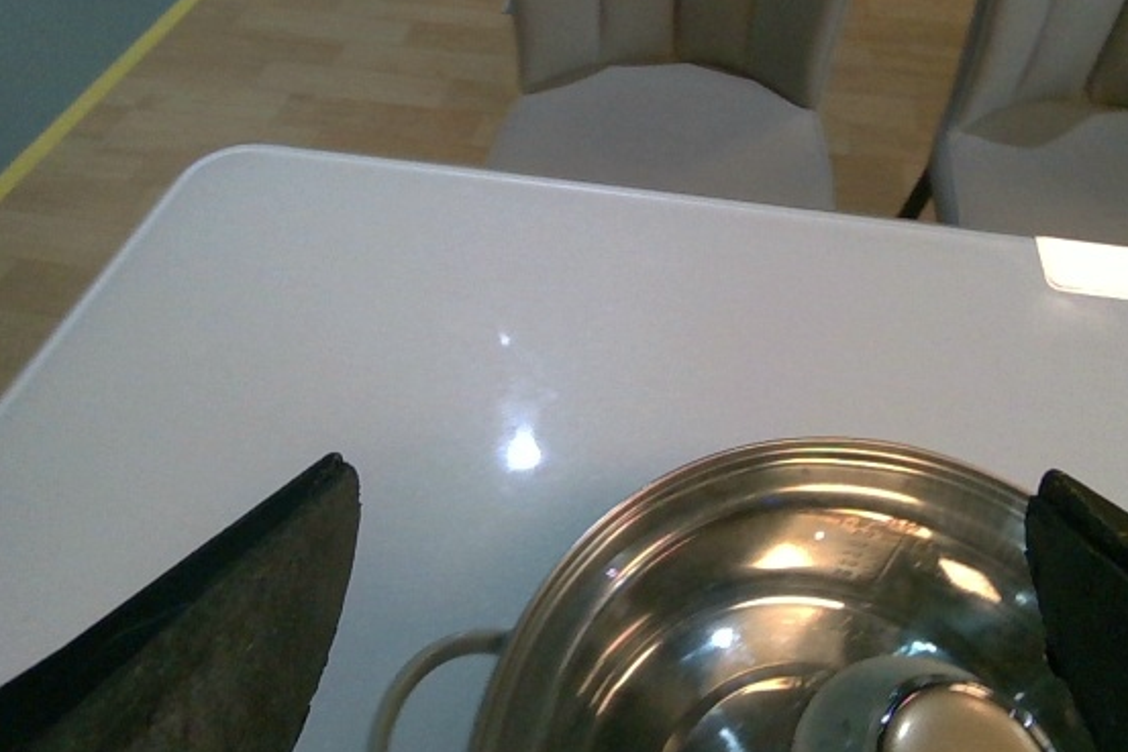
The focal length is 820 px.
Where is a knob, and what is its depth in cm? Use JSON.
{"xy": [957, 736], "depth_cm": 19.2}
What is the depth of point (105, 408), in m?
0.493
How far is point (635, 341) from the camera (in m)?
0.534
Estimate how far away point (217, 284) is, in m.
0.563
